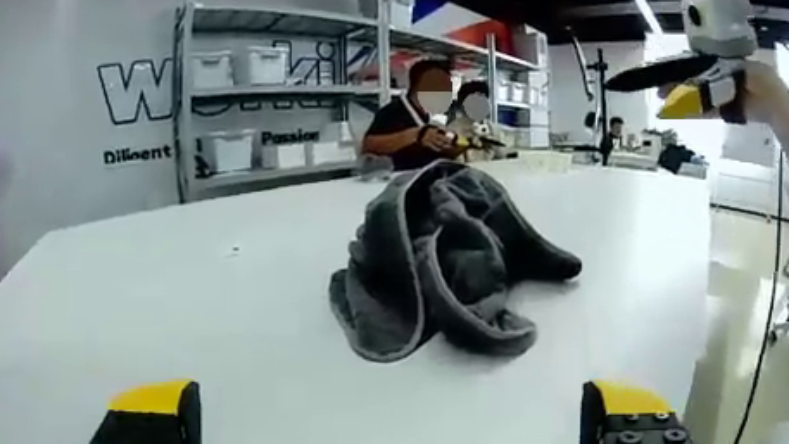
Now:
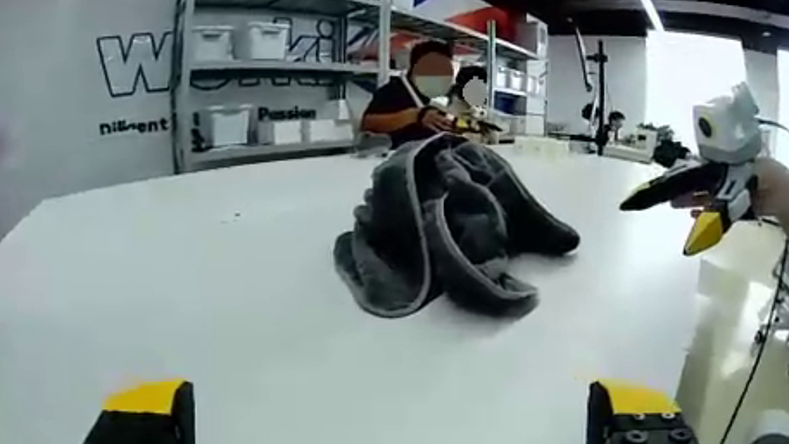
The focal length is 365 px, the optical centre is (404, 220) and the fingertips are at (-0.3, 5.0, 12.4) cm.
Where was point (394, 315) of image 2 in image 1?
[387, 359]
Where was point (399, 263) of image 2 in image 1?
[393, 303]
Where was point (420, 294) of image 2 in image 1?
[413, 336]
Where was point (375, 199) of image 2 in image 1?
[367, 237]
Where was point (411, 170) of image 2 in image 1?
[402, 206]
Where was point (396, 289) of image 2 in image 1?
[389, 331]
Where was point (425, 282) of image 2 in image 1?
[419, 323]
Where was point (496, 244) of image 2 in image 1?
[492, 279]
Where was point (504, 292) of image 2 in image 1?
[500, 333]
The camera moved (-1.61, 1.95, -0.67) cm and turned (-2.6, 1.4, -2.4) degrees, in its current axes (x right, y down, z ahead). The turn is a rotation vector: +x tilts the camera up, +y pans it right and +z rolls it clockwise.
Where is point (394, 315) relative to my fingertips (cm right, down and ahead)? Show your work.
Same point in image 1: (387, 359)
Lens distortion: too large to triangulate
Depth ≈ 29.9 cm
Right of the camera = (x - centre x) * depth / focal length = (394 - 404) * 29.9 / 365 = -0.8 cm
Down from the camera = (y - centre y) * depth / focal length = (315 - 220) * 29.9 / 365 = 7.8 cm
From the fingertips = (right, down, depth) - fingertips = (-0.8, 7.8, 29.9) - (-0.3, 5.0, 12.4) = (-0.5, 2.8, 17.5) cm
Would the fingertips close on that exact spot? no
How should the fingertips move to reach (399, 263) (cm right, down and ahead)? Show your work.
Same point in image 1: (393, 303)
Lens distortion: small
Corrected for the turn = (393, 303) rotated by (2.6, -1.4, 2.4) degrees = (381, 285)
Disparity in y = 285 - 263 = 22 px
Pixels from centre = 285 - 220 = 65 px
Depth = (focal length * move down - pixels from centre * move ahead) / disparity = (365 * 1.95 - 65 * (-0.67)) / 22 = (711.75 - (-43.55)) / 22 = 755.3 / 22 = 34.3 cm
Right of the camera = (x - centre x) * depth / focal length = (399 - 404) * 34.3 / 365 = -0.5 cm
Down from the camera = (y - centre y) * depth / focal length = (263 - 220) * 34.3 / 365 = 4.0 cm
From the fingertips = (right, down, depth) - fingertips = (-0.5, 4.0, 34.3) - (-0.3, 5.0, 12.4) = (-0.2, -1.0, 21.9) cm
Would the fingertips close on that exact spot? no
